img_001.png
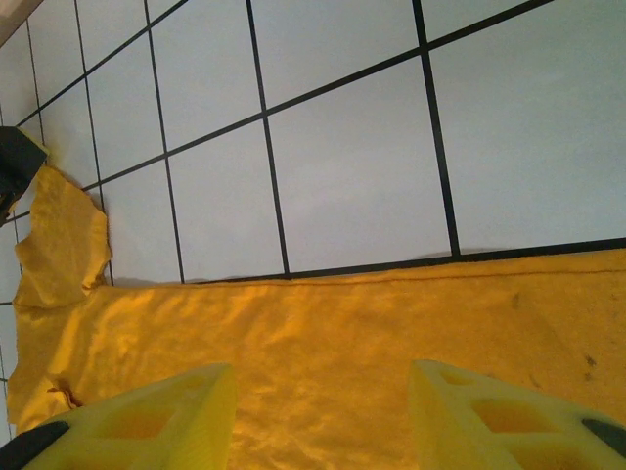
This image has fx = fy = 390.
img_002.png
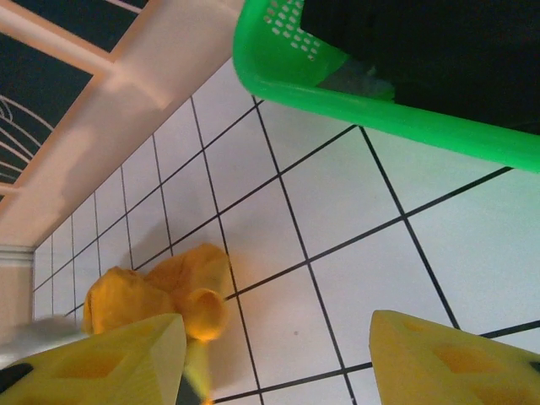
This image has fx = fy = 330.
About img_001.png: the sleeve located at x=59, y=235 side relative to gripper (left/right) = Left.
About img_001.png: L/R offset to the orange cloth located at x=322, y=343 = Right 0.3 centimetres.
